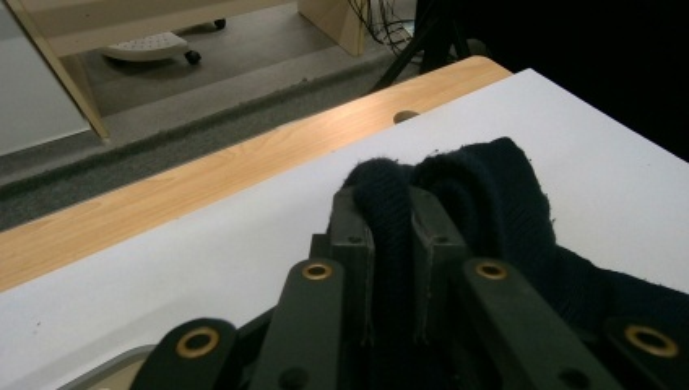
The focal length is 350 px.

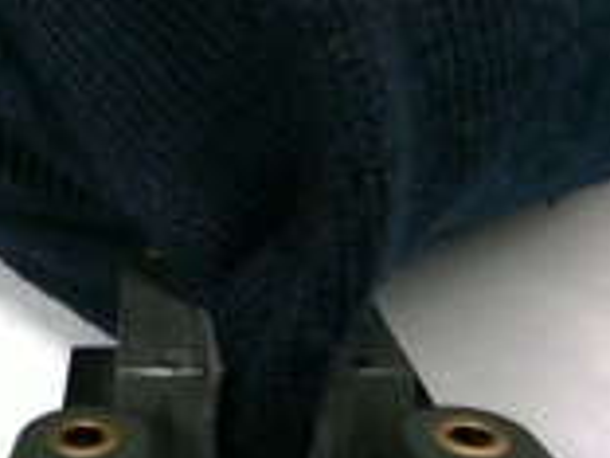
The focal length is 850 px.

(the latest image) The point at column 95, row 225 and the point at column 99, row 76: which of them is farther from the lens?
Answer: The point at column 95, row 225
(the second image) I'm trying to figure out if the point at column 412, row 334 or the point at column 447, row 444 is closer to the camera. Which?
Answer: The point at column 447, row 444
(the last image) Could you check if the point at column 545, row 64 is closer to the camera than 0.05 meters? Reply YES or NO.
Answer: NO
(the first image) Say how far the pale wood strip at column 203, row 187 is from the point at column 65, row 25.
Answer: 1.025 meters
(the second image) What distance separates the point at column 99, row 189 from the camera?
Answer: 0.098 meters
